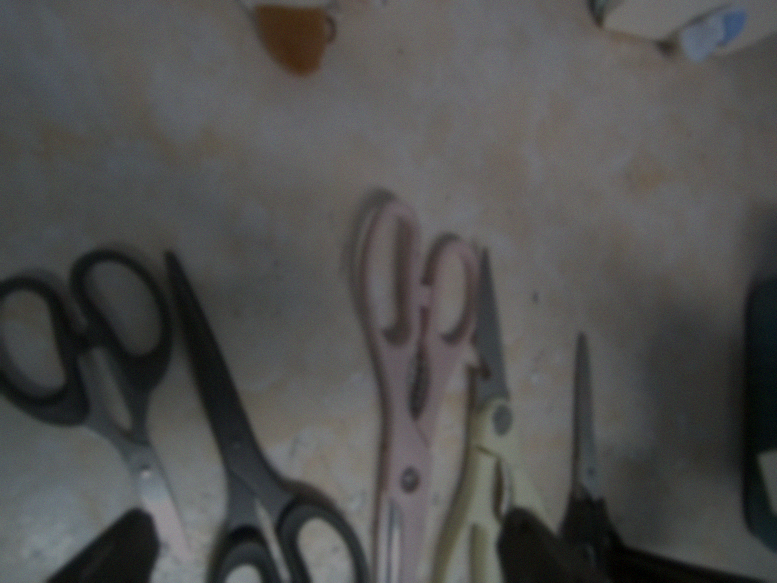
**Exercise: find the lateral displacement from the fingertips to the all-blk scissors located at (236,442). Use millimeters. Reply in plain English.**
Close to 41 mm left.

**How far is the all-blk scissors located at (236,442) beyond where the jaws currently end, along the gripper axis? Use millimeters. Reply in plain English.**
48 mm forward.

